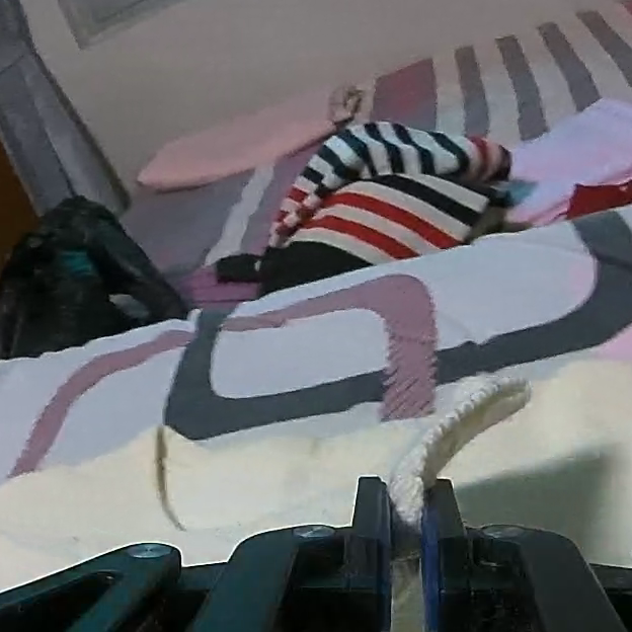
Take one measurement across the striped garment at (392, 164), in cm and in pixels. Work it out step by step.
Physical span ≈ 27.1 cm
Edges: (285, 195), (484, 139)
Span in pixels = √((484 - 285)² + (195 - 139)²) = 207 px
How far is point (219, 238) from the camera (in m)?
1.33
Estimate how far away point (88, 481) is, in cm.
34.7
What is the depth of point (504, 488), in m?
0.26
